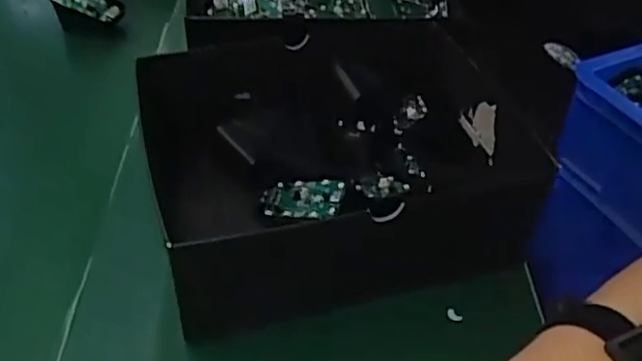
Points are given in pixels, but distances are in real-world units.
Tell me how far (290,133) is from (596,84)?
36.9cm

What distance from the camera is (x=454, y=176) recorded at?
46.7 centimetres

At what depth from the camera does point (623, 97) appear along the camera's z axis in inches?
26.48

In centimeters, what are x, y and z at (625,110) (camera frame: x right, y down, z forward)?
(30.7, -7.0, 66.2)

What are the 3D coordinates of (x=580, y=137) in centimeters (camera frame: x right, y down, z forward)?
(27.8, -4.6, 70.6)

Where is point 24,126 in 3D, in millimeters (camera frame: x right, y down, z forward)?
(-340, -62, 753)

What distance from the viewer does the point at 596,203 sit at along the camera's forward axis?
72.9 centimetres

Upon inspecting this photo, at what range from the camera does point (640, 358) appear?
0.31 meters

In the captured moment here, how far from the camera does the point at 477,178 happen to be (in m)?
0.46

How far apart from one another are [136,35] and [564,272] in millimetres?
542

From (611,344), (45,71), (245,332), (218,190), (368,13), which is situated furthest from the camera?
(45,71)

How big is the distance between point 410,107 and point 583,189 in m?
0.30

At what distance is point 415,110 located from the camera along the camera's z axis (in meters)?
0.52

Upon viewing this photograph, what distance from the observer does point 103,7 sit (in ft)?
2.12

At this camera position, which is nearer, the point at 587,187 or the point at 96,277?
the point at 96,277

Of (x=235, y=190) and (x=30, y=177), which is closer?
(x=235, y=190)

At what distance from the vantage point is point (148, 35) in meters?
0.69

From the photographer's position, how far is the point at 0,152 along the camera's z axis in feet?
2.56

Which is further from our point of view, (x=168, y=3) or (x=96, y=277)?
(x=168, y=3)

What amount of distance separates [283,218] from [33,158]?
0.46m

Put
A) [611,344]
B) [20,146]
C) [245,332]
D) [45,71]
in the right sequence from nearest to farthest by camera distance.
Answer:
1. [611,344]
2. [245,332]
3. [45,71]
4. [20,146]

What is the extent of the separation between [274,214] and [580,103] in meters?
0.41

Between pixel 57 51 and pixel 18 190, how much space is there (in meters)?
0.23
